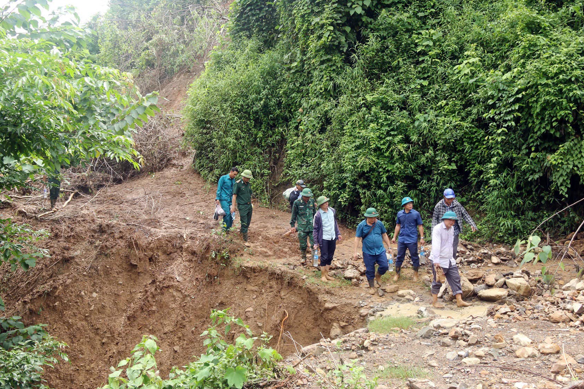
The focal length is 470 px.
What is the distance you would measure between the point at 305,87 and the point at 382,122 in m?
3.12

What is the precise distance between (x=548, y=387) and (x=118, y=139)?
5.18m

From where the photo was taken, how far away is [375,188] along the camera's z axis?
1041 cm

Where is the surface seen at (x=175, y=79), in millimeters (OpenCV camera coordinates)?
(-4900, -4846, 20041)

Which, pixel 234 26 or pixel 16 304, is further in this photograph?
pixel 234 26

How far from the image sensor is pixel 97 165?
14.8 m

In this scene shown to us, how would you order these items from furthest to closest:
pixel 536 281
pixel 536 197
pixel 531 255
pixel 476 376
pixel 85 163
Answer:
pixel 85 163 > pixel 536 197 > pixel 536 281 > pixel 476 376 > pixel 531 255

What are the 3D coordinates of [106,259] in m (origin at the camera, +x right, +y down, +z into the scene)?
(-3.97, 1.40, 10.16)

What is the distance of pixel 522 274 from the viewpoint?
7.37 m

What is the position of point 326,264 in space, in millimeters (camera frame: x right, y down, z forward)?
(676, 1358, 8940)

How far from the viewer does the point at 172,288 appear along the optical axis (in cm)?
983

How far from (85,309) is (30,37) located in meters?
5.88

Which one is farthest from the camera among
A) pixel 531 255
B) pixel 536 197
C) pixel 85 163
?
pixel 85 163

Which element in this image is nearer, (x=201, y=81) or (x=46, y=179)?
(x=46, y=179)

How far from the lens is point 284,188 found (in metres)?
12.9

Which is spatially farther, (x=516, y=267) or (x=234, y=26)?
(x=234, y=26)

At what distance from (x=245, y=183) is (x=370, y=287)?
3433 mm

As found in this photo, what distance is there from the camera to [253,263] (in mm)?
9612

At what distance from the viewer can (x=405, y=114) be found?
411 inches

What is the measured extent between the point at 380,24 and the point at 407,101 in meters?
2.38

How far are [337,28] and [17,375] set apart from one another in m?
10.1

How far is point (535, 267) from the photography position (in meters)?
7.82

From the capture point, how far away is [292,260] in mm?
9714
